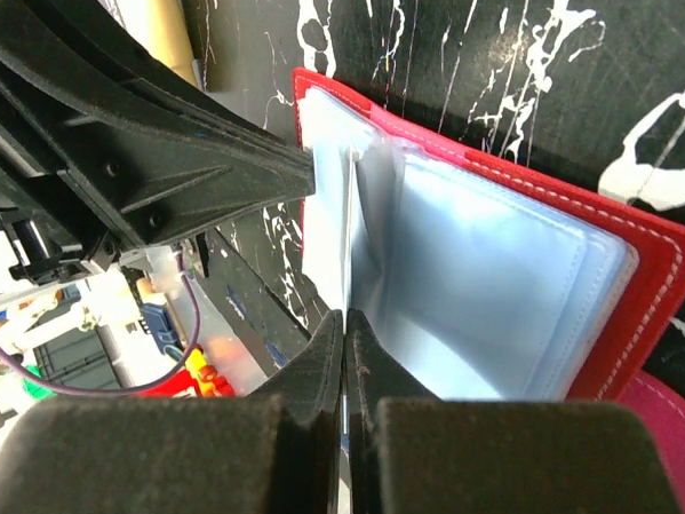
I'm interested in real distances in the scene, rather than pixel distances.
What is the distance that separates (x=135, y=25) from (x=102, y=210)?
0.135 meters

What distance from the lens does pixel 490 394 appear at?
5.43 inches

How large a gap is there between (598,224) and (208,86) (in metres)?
0.245

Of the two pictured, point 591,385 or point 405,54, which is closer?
point 591,385

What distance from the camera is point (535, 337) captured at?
11.6 centimetres

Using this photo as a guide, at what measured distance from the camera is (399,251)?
0.152 m

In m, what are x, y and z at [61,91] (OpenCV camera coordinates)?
(-0.088, -0.052, 0.141)

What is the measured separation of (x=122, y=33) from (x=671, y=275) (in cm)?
19.0

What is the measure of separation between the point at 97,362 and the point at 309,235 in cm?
284.3

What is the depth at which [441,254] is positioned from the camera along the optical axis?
135mm

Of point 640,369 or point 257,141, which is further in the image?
point 257,141

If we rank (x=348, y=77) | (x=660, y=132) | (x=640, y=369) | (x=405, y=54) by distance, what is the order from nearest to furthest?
(x=660, y=132) < (x=640, y=369) < (x=405, y=54) < (x=348, y=77)

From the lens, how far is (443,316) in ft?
0.474

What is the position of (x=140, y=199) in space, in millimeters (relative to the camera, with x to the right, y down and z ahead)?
(-81, -23, 181)

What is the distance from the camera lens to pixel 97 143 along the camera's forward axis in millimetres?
166

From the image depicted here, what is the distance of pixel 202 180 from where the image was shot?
184 mm

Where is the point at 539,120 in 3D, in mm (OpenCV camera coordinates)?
(49, -34, 110)

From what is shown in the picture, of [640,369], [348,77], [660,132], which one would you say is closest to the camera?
[660,132]

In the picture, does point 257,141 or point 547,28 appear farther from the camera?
point 257,141

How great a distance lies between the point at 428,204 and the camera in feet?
0.435

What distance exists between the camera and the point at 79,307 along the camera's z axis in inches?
54.88

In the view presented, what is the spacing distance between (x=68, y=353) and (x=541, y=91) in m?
3.062

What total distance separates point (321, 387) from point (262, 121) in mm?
183
